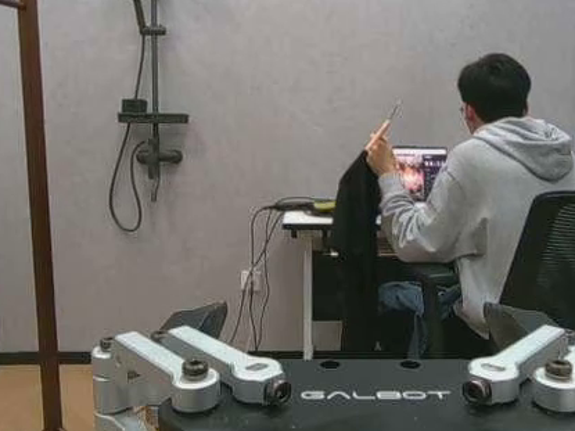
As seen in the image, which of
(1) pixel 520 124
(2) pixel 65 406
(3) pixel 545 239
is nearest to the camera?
(3) pixel 545 239

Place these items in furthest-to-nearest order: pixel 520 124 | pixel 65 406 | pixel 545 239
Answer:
pixel 65 406, pixel 520 124, pixel 545 239

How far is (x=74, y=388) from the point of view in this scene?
233.6 centimetres

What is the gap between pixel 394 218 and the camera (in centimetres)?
143.7

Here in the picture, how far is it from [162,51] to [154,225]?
75.0 cm

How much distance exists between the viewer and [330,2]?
2263 mm

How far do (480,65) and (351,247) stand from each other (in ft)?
1.964

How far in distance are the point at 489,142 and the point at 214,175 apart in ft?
4.464

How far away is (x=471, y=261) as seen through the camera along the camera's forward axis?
4.440 feet

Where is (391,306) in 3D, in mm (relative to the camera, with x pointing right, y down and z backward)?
(315, 274, -1630)

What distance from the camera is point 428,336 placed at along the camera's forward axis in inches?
53.24

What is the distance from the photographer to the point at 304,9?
2273 mm

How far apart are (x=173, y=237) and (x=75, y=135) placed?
60.9cm

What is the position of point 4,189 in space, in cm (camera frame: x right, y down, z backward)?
(-122.3, -11.8, -244.8)

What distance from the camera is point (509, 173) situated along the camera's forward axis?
1275 millimetres

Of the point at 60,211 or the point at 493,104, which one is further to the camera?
the point at 60,211

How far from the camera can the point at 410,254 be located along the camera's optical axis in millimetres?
1384

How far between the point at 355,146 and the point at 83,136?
1174mm

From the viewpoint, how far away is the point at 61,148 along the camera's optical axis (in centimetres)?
241.0

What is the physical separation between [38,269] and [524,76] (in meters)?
1.453

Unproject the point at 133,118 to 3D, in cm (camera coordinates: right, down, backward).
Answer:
(-62.3, -39.8, -225.2)

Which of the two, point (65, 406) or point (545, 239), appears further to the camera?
point (65, 406)
